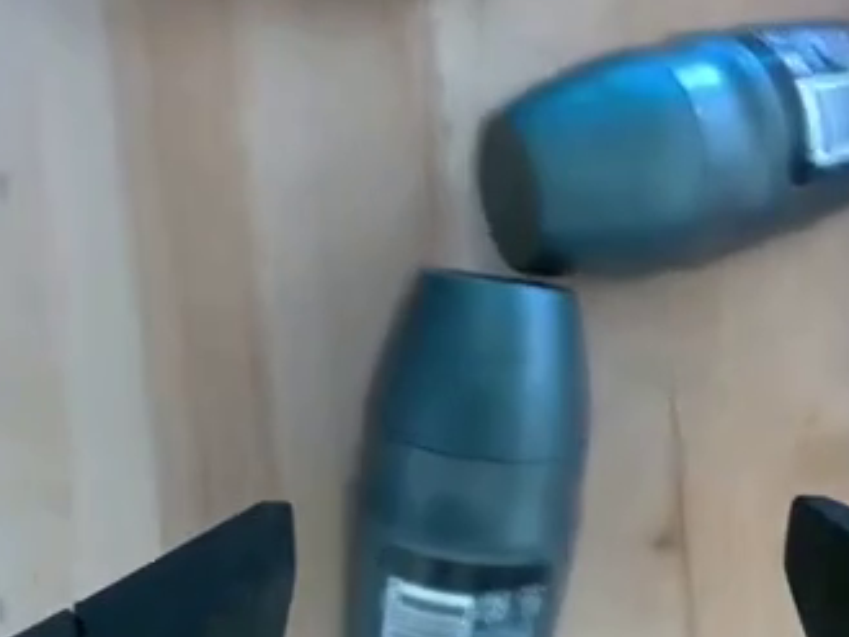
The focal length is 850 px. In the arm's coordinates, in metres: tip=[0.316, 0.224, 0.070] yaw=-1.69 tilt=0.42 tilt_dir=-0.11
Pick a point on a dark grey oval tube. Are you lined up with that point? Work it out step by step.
Dark grey oval tube: at (476, 421)
Going straight down, the gripper lands at: (541, 521)
Gap right in the picture ≈ -0.011 m
Gap up in the picture ≈ 0.018 m
Picture right, in the arm's axes = (cos(yaw), sin(yaw)) = (cos(-1.69), sin(-1.69)) = (-0.119, -0.993)
Picture up, in the arm's axes = (-sin(yaw), cos(yaw)) = (0.993, -0.119)
Move = gap right × picture right + gap up × picture up = -0.011 × (-0.119, -0.993) + 0.018 × (0.993, -0.119) = (0.019, 0.009) m
Goal = tip + move = (0.316, 0.224) + (0.019, 0.009) = (0.335, 0.233) m
Length of the move = √(0.019² + 0.009²) = 0.021 m
Lined up (within 0.02 m)? 0.021 ≥ 0.02, so no
